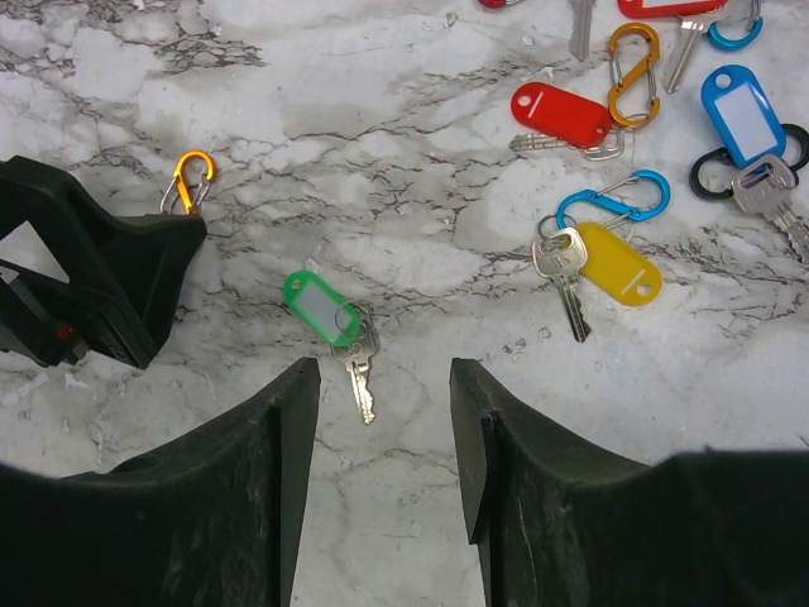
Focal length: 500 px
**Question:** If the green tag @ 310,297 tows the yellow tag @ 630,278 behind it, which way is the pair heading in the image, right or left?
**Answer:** left

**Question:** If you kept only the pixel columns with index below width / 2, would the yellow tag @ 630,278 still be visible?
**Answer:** no

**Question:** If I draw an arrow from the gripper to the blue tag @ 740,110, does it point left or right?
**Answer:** right

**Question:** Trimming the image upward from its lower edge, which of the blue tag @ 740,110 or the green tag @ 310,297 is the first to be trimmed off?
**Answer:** the green tag

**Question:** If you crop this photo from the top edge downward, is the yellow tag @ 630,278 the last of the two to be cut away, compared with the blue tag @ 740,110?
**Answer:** yes

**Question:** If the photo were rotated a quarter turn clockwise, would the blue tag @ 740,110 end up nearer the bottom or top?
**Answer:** bottom

